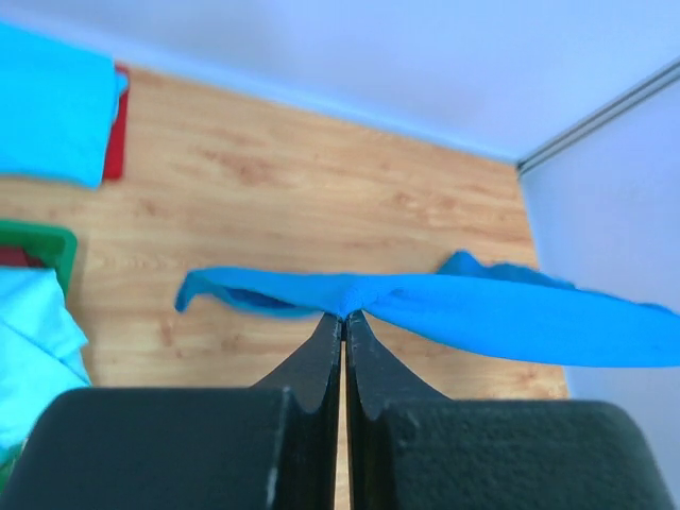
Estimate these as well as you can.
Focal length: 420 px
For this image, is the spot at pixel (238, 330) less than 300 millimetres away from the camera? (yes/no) No
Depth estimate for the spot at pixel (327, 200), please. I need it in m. About 0.735 metres.
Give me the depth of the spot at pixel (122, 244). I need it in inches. I'd say 21.8 inches.
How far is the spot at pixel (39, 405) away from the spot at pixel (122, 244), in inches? They're about 8.8 inches apart.
